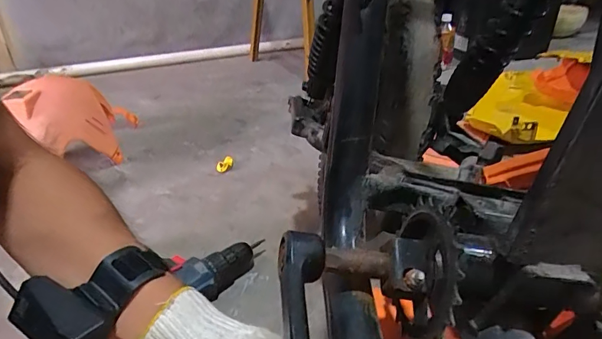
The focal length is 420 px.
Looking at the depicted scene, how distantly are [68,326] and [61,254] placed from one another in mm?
81

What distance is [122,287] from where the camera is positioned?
0.942 feet

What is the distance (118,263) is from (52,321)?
0.055m

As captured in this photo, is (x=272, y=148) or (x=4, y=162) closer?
(x=4, y=162)

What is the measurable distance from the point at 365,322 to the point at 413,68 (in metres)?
0.327

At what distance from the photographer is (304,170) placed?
83.4cm

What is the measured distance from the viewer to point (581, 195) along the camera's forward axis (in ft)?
0.664

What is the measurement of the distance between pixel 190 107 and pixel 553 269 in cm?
104.5

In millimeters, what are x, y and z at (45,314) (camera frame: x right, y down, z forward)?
(-157, 89, 255)

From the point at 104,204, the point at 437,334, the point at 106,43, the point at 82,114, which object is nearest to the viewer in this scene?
the point at 437,334

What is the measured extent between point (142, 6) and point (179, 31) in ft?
0.469

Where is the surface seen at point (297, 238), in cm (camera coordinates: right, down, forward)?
(-0.2, 3.9, 23.3)

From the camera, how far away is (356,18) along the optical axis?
28.9 cm

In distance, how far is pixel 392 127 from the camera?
0.443 metres

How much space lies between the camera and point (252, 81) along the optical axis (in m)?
1.309

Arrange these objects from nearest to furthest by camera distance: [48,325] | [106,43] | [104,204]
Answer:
1. [48,325]
2. [104,204]
3. [106,43]

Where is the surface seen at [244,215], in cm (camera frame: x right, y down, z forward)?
(-10.1, 8.2, 74.1)

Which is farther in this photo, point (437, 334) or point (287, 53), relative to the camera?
point (287, 53)

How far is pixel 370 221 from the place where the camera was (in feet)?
0.971

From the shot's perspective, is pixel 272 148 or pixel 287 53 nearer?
pixel 272 148

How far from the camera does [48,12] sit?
124.4 cm

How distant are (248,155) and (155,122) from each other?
37.0cm

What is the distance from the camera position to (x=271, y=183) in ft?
2.630
